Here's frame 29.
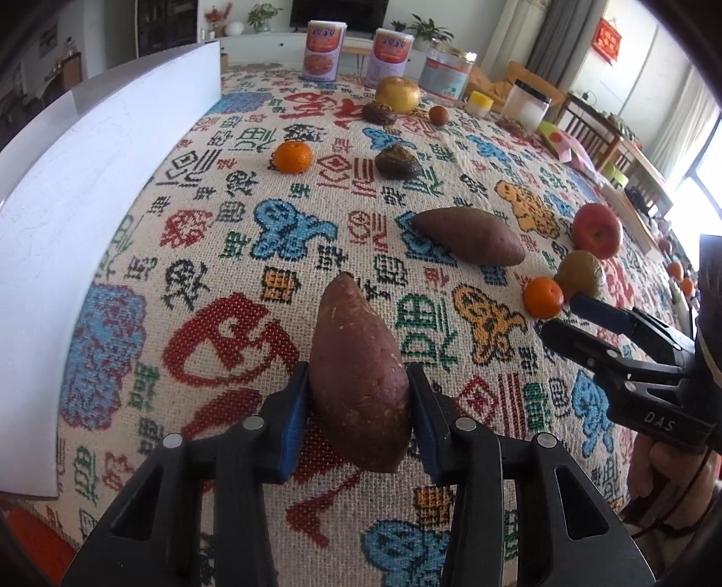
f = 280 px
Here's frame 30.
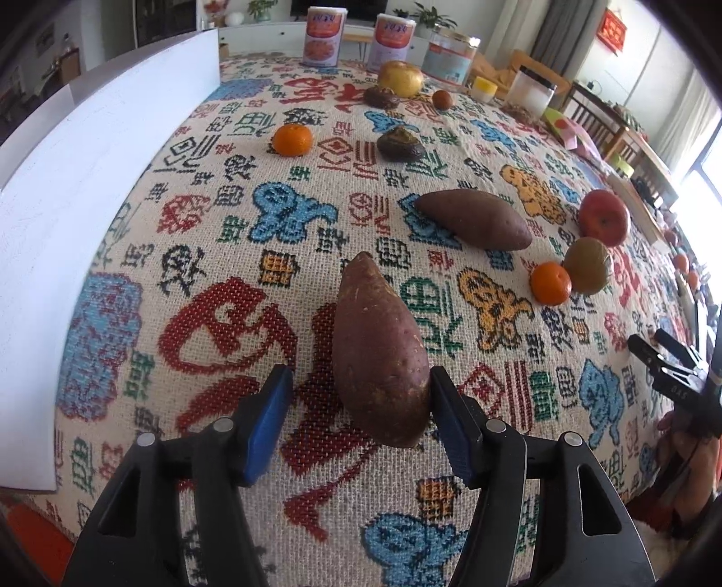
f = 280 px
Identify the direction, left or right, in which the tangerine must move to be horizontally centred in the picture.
left
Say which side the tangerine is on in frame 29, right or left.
right
